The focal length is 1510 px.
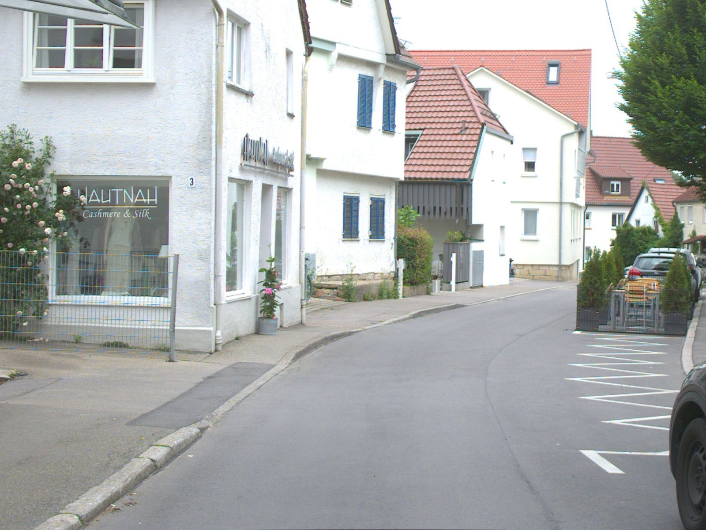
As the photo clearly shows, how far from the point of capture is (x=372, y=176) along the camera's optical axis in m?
38.3

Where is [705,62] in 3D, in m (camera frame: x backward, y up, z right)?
(-34.93, 4.66, 8.16)

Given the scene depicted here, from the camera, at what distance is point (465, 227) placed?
5530cm

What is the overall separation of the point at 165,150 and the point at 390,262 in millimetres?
19907

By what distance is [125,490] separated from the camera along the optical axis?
30.5 feet

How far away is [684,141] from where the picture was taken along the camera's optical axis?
115ft

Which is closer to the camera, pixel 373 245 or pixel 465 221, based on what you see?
pixel 373 245

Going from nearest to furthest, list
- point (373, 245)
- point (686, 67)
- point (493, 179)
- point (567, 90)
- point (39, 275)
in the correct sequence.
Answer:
point (39, 275) → point (686, 67) → point (373, 245) → point (493, 179) → point (567, 90)

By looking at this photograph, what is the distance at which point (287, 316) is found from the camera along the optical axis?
2291cm

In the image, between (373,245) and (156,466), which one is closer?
(156,466)

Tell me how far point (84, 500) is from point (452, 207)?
45216 mm

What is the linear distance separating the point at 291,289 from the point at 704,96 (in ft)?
49.1

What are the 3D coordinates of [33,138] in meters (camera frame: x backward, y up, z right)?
(-20.26, 1.68, -4.28)

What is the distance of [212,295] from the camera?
2000cm

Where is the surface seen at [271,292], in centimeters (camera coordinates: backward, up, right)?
(-2391, -43, -129)

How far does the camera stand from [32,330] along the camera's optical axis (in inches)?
795

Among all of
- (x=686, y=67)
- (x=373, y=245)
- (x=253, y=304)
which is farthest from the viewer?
(x=373, y=245)

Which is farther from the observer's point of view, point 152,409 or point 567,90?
point 567,90

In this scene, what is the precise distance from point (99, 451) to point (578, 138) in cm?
6287

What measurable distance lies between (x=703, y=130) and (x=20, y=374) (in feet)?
69.3

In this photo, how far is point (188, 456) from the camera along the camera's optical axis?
441 inches

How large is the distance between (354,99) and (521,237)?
24.3 metres

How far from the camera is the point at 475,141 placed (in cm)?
5415
